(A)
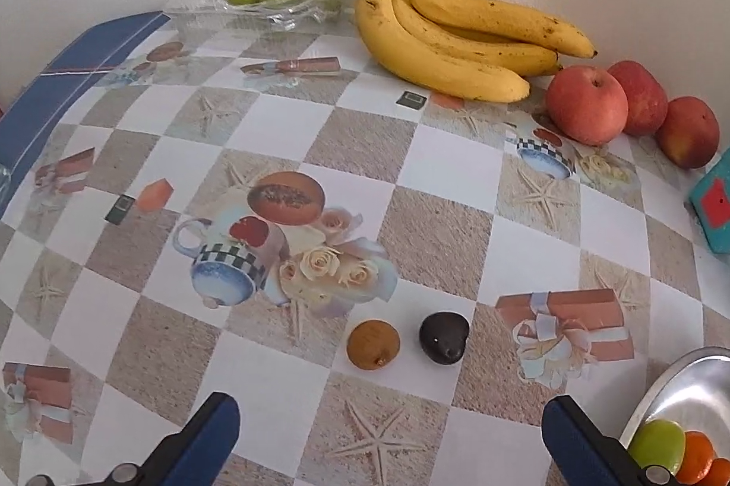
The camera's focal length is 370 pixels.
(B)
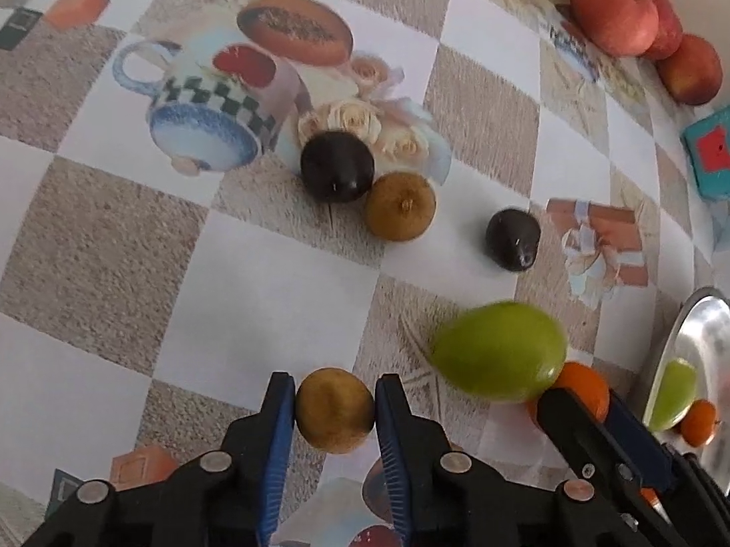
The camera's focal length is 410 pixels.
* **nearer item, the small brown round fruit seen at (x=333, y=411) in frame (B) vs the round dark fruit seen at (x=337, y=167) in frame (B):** small brown round fruit
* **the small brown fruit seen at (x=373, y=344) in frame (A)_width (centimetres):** 3
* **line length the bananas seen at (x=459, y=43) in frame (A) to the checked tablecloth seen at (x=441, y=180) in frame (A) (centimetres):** 15
